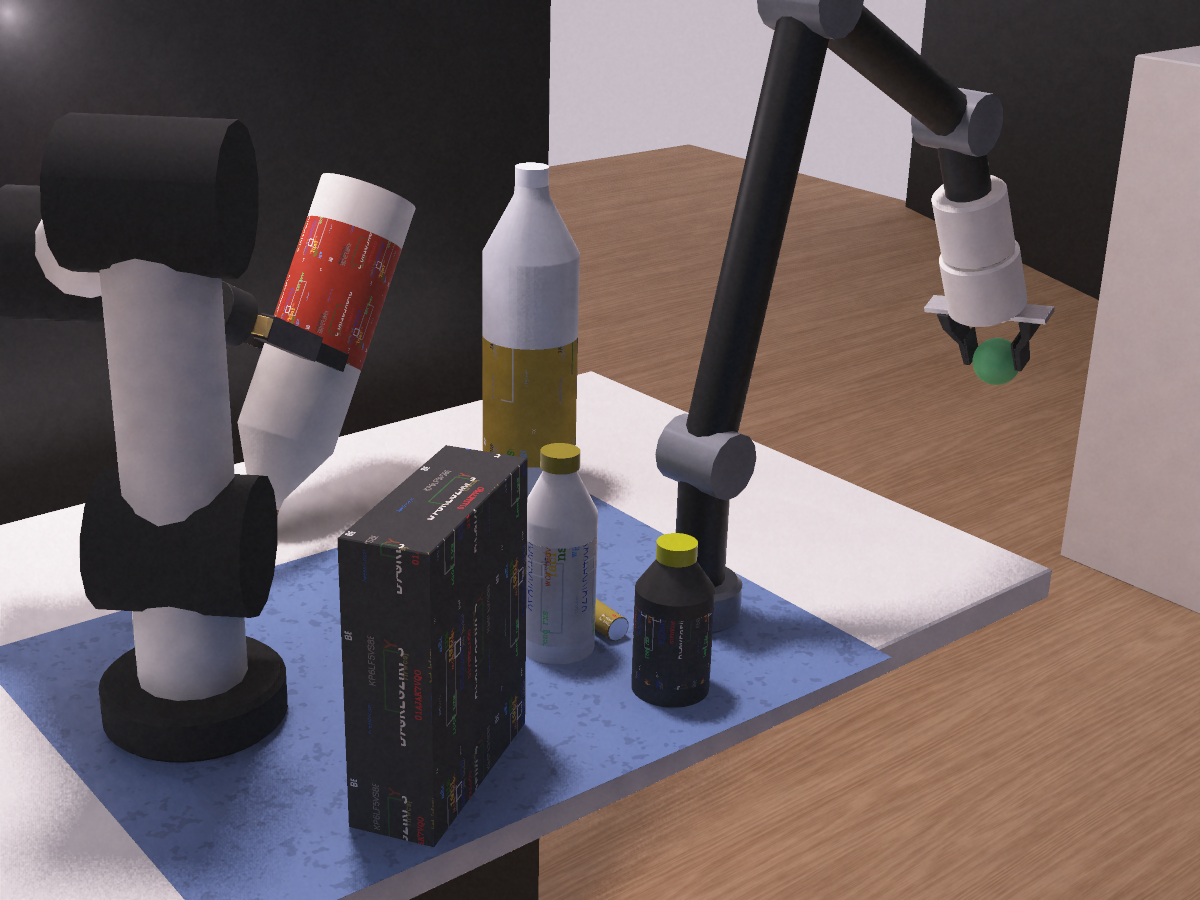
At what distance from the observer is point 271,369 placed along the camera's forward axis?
1.406m

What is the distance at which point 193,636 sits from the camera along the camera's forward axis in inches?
43.41

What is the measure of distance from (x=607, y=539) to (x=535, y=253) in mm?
262

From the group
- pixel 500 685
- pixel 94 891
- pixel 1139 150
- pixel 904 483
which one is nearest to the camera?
pixel 94 891

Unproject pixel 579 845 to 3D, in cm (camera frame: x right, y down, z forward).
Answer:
(-3.3, 62.8, 257.6)

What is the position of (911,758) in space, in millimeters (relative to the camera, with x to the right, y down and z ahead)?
(543, 538, 2830)

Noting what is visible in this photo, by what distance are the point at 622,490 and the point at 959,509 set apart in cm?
240.0

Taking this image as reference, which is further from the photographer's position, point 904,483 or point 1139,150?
point 904,483

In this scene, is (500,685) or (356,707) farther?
(500,685)

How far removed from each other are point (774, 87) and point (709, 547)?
1.170 feet

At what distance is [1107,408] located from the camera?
3.406 m

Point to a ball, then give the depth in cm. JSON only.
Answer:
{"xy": [994, 361], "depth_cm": 152.9}

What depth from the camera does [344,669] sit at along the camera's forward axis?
3.290ft

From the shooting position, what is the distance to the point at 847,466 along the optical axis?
402.8 centimetres

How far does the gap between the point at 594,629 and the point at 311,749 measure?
0.247m

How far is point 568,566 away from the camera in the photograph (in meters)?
1.217

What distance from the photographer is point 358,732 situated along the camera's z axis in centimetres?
101.7

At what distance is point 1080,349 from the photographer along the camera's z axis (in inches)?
193.43
